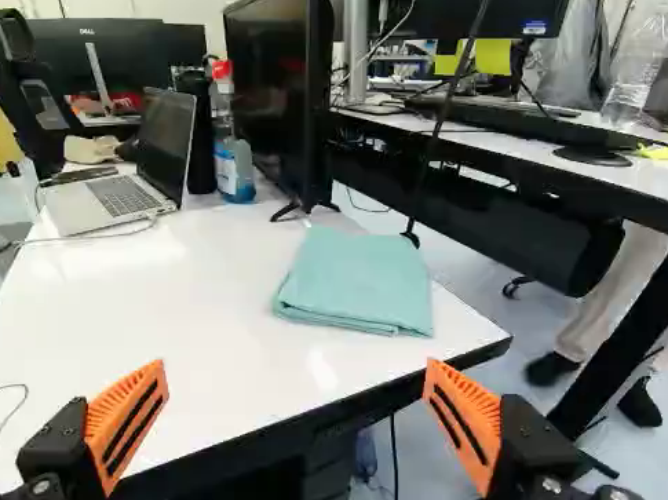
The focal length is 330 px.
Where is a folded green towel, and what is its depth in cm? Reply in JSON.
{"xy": [358, 280], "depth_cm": 45.3}
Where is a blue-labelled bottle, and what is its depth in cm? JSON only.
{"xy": [232, 160], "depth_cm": 68.7}
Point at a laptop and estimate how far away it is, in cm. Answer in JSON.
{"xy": [135, 181], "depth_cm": 83.0}
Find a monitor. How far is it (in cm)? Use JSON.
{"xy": [283, 88], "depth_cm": 56.6}
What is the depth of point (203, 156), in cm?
74.4
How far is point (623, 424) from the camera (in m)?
1.13
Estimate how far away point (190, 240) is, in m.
0.59
